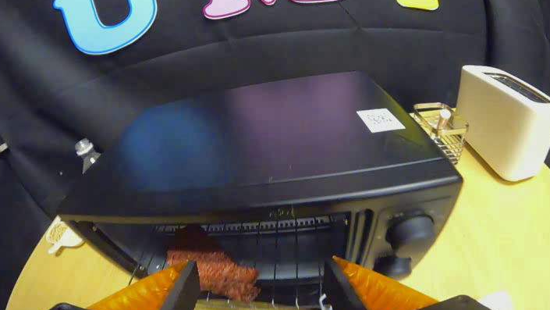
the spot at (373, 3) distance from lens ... 50.5 cm
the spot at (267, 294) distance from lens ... 24.0 cm
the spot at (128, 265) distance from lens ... 23.6 cm
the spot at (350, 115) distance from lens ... 19.8 cm
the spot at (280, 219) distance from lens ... 13.6 cm
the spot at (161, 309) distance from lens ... 8.0 cm
